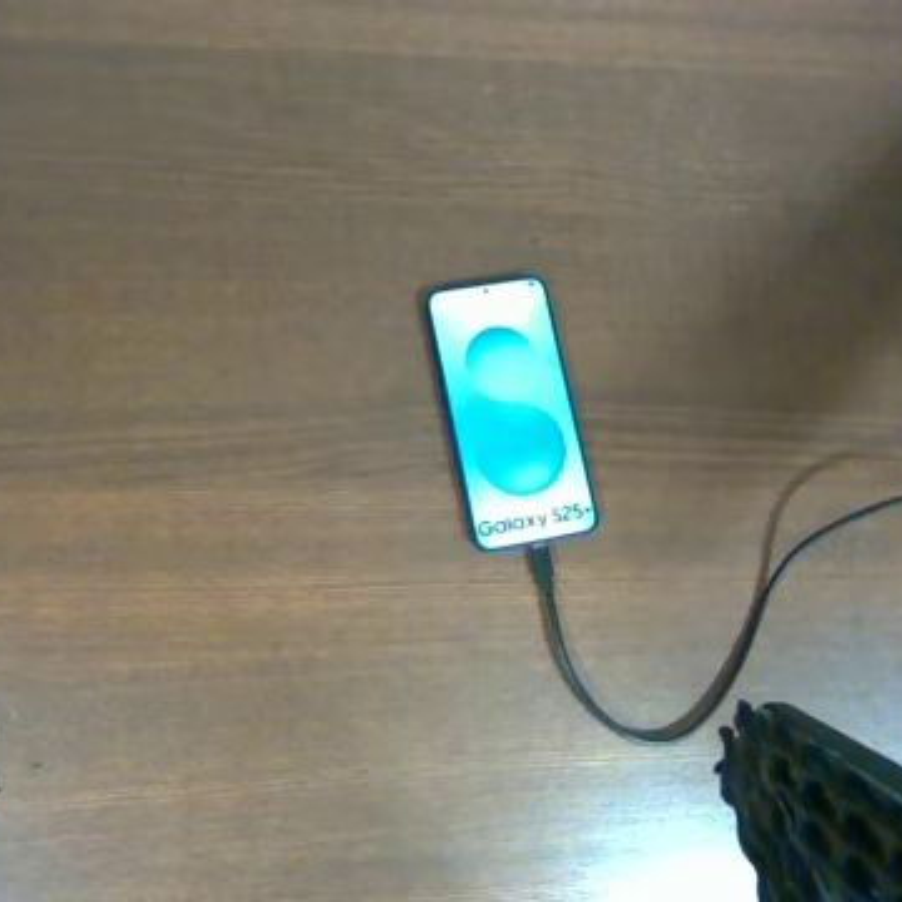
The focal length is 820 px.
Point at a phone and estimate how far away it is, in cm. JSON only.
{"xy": [499, 359], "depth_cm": 48.9}
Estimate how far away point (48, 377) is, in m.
0.463
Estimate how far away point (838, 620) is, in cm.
49.5
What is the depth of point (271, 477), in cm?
46.8
